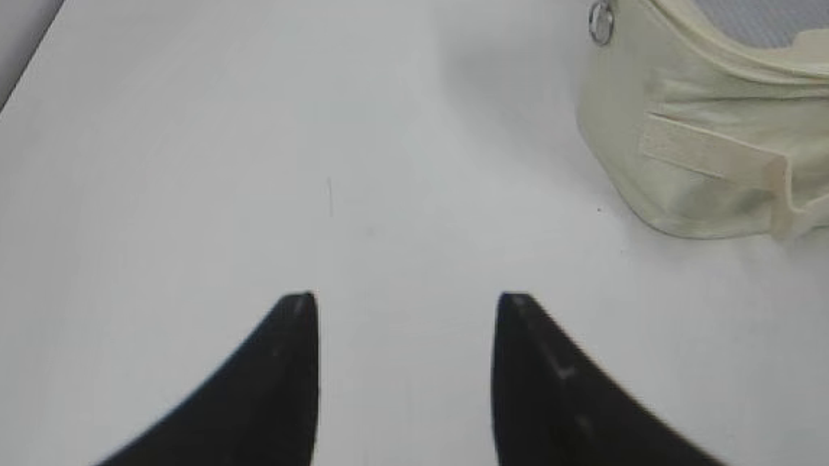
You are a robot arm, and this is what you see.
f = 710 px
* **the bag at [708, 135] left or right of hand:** right
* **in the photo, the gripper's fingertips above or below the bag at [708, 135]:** below
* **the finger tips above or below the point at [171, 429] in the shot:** above
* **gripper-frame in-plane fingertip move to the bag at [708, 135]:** 17.8 cm right and 6.5 cm down
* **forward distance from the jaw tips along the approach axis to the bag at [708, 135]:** 28.7 cm
